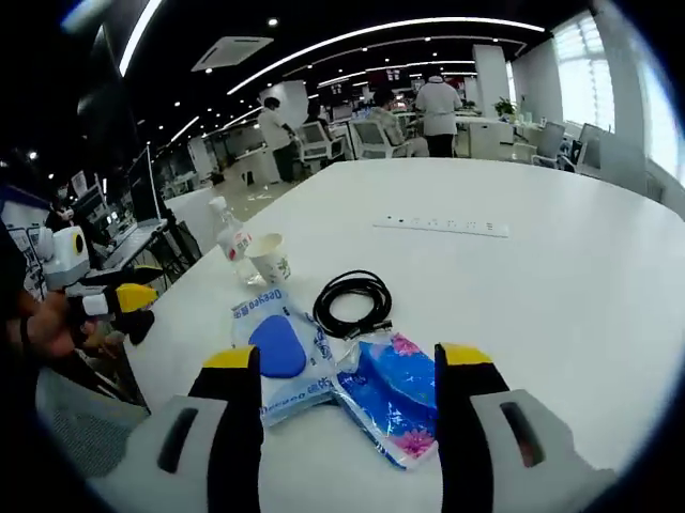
The direct distance between the blue patterned packet at pixel column 386, row 394 and the white power strip at pixel column 391, row 221 works out to 0.378 m.
In the depth comparison of the paper cup at pixel column 264, row 251 and the blue patterned packet at pixel column 386, row 394, the closer one is the blue patterned packet.
The paper cup at pixel column 264, row 251 measures 0.055 m across.
Relative to the camera, the white power strip at pixel column 391, row 221 sits at a depth of 0.494 m.
